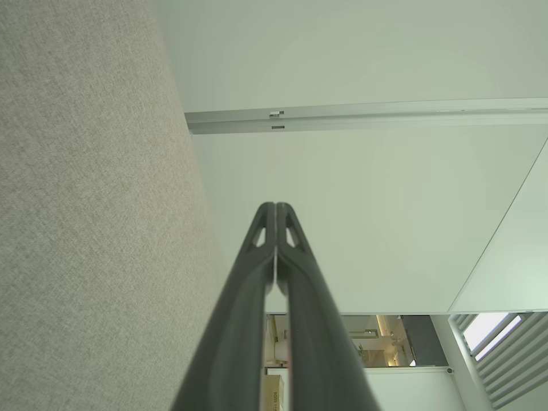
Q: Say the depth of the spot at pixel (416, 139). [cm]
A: 72.4 cm
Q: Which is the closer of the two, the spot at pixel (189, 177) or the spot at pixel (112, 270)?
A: the spot at pixel (112, 270)
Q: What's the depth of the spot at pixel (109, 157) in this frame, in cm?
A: 21.2 cm
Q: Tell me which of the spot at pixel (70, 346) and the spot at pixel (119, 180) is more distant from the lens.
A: the spot at pixel (119, 180)
